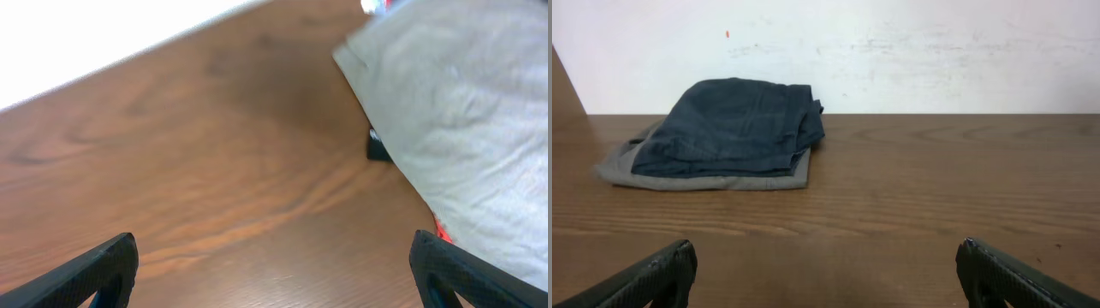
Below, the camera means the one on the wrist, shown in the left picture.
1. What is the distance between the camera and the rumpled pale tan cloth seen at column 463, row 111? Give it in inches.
13.4 in
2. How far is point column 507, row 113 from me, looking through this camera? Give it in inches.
13.0 in
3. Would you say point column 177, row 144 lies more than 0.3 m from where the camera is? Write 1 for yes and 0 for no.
1
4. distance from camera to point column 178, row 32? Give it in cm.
44.2 cm
